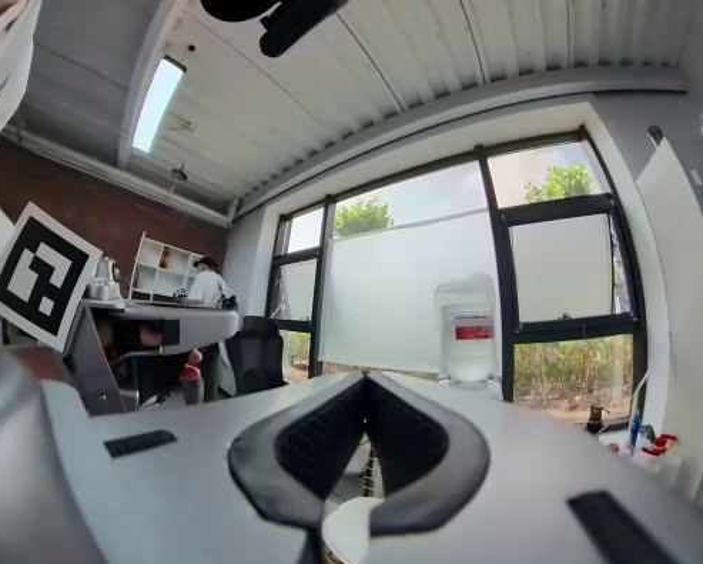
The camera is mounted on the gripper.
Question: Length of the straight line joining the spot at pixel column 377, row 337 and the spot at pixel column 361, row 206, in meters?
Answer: 1.351 m

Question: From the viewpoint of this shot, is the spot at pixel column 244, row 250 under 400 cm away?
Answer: yes

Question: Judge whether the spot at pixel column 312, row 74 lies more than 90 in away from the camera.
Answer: no

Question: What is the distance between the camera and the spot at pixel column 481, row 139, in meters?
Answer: 1.365 m

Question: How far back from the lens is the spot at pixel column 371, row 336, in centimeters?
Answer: 187.0 cm

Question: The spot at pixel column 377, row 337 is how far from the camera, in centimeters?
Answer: 183.6 cm

